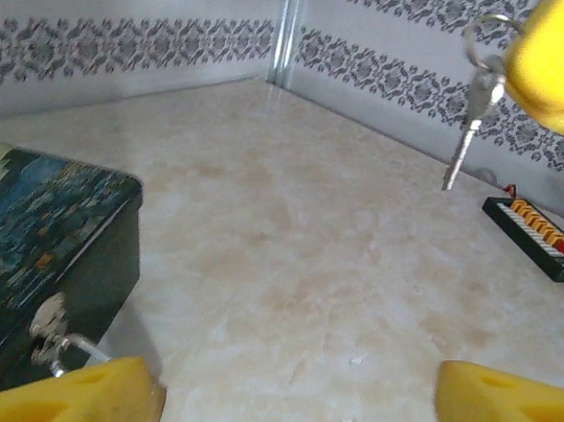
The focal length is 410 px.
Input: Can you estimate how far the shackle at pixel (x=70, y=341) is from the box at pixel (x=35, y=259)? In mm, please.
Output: It's about 45 mm.
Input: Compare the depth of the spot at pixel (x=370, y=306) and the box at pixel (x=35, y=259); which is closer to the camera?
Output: The box at pixel (x=35, y=259) is in front.
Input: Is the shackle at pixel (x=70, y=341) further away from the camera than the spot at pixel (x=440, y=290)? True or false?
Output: False
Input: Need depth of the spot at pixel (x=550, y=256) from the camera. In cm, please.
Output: Around 43.9 cm.
